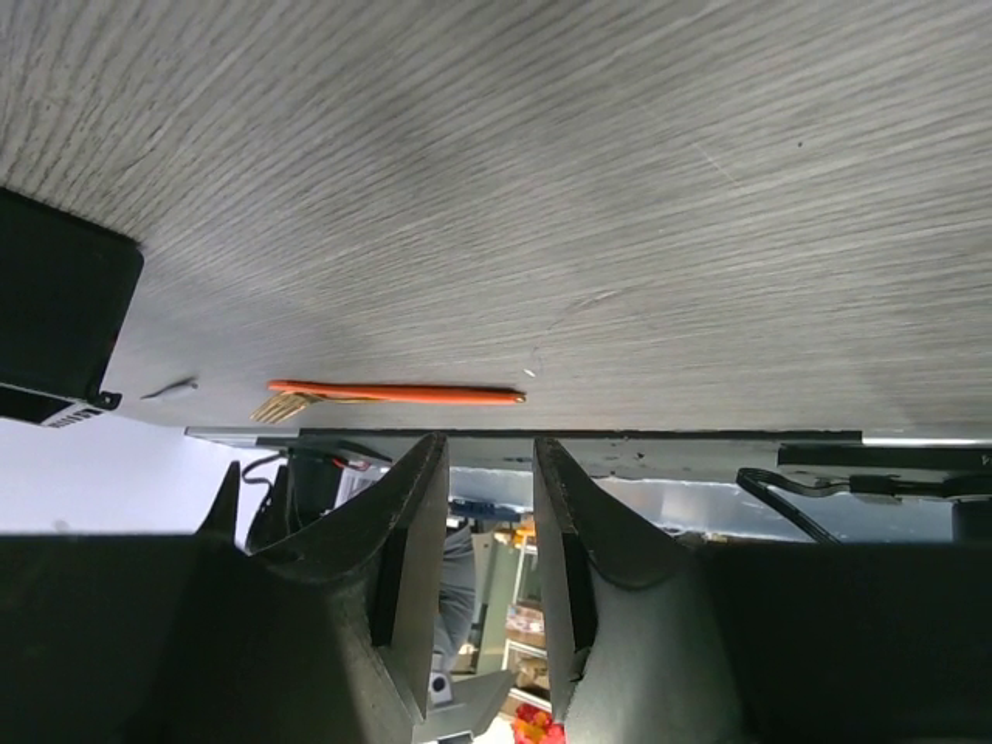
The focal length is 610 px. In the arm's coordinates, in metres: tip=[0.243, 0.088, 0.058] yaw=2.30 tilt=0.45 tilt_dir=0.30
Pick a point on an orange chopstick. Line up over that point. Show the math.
Orange chopstick: at (400, 394)
Where the gripper would land: (524, 271)
Gap right in the picture ≈ -0.059 m
Gap up in the picture ≈ -0.165 m
Picture right, in the arm's axes = (cos(yaw), sin(yaw)) = (cos(2.30), sin(2.30)) = (-0.666, 0.746)
Picture up, in the arm's axes = (-sin(yaw), cos(yaw)) = (-0.746, -0.666)
Move = gap right × picture right + gap up × picture up = -0.059 × (-0.666, 0.746) + (-0.165) × (-0.746, -0.666) = (0.162, 0.066) m
Target = tip + move = (0.243, 0.088) + (0.162, 0.066) = (0.405, 0.154) m
Distance to move = √(0.162² + 0.066²) = 0.175 m
Lined up before moving (within 0.02 m)? 0.175 ≥ 0.02, so no
